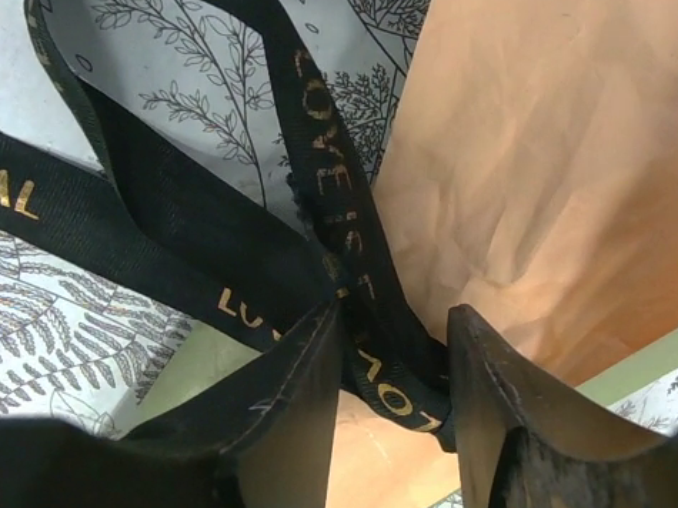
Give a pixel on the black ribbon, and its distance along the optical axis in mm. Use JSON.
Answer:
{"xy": [157, 216], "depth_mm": 171}

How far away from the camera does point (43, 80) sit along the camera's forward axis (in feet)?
0.53

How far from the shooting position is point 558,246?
14.1cm

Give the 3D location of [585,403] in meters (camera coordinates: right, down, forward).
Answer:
(0.034, 0.020, 0.081)

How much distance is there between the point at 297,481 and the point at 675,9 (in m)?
0.11

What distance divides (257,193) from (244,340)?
0.140ft

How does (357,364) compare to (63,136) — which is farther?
(63,136)

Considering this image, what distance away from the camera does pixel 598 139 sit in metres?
0.13

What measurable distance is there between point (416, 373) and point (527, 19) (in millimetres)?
84

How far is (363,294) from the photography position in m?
0.15

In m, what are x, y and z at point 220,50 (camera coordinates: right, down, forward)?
(-0.031, -0.054, 0.165)

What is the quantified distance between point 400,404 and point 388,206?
1.96 inches

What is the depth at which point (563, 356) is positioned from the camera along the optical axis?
0.15 meters

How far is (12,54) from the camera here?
159mm

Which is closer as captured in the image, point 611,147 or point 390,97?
point 611,147

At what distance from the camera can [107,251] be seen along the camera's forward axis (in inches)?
7.05

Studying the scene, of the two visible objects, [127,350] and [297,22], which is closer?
[297,22]

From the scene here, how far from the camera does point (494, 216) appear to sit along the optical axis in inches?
5.75
